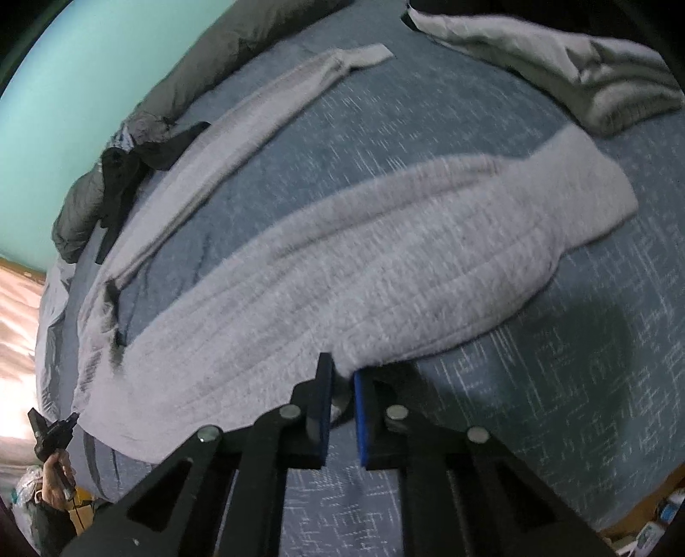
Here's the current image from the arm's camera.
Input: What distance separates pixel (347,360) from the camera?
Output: 12.6 cm
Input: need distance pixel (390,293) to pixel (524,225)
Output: 8.4 cm
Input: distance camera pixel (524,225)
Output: 11.3 cm
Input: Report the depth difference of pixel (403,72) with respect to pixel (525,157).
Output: 9.4 cm
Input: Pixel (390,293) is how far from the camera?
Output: 13.5 cm
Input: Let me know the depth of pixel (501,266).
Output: 11.3 cm
